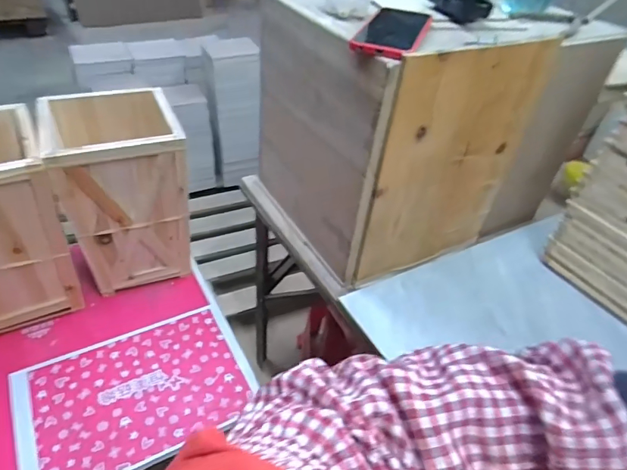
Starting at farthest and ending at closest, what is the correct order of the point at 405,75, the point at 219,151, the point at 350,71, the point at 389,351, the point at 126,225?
the point at 219,151, the point at 126,225, the point at 389,351, the point at 350,71, the point at 405,75

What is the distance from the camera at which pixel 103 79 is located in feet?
5.41

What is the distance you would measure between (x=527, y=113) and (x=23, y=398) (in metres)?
1.01

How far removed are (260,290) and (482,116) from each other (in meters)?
0.70

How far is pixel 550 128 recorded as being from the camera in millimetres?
759

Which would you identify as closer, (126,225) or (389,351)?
(389,351)

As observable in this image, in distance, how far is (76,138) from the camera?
96.6cm

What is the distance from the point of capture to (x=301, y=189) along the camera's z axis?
77.4cm

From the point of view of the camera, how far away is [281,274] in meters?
1.14

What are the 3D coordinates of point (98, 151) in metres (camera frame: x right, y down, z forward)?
(-0.373, -0.144, 0.771)

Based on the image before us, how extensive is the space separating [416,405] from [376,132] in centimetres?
39.7

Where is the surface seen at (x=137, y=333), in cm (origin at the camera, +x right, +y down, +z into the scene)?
(-38.1, 21.3, 95.2)

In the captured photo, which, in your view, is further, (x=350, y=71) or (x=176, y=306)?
(x=176, y=306)

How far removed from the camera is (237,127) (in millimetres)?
1774

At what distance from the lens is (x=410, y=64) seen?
51.3 centimetres

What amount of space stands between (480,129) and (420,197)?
0.421 ft

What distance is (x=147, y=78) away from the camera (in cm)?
171.1

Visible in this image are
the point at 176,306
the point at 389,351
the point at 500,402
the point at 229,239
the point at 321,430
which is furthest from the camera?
the point at 229,239

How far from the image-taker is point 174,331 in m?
0.95

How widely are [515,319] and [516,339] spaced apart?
4.2 centimetres

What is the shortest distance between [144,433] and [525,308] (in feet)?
2.29

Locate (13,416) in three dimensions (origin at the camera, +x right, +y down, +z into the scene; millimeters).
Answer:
(-540, 327, 785)

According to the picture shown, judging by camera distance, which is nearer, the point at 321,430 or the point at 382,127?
the point at 321,430
